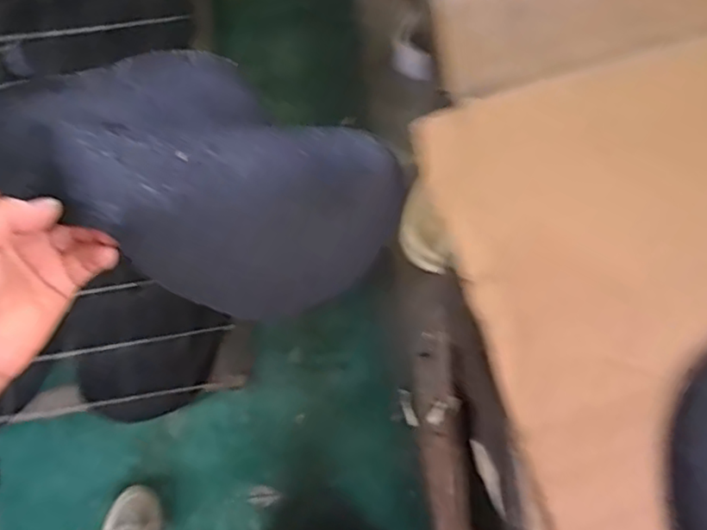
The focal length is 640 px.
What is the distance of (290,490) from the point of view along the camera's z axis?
1.226 metres

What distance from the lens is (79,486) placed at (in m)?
1.181

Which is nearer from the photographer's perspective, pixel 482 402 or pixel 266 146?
pixel 266 146

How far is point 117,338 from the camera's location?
1.089m

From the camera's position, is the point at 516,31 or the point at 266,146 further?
the point at 516,31

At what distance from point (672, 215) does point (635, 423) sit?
0.623 feet

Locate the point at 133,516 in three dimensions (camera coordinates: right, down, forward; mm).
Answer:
(-391, 447, 1132)

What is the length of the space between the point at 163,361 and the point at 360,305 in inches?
15.19

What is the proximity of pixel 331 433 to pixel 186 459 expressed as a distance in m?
0.275

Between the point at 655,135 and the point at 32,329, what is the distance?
54.2cm

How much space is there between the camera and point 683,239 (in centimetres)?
57.8

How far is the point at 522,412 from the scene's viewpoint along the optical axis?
549mm

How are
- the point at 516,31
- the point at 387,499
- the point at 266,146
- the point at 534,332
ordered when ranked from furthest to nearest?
1. the point at 387,499
2. the point at 516,31
3. the point at 534,332
4. the point at 266,146

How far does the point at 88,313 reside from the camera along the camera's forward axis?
1085mm

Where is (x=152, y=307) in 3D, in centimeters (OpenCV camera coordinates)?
(-34.6, 7.3, 109.4)

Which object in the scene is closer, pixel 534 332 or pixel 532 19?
pixel 534 332

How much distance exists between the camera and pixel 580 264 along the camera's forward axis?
22.56 inches

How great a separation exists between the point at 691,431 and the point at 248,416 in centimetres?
86.2

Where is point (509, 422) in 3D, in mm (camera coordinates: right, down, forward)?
(132, 134, 548)

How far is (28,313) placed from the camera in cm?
34.7

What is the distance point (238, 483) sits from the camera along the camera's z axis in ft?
3.987

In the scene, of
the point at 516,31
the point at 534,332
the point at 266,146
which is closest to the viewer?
the point at 266,146

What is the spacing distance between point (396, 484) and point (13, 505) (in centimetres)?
69.9
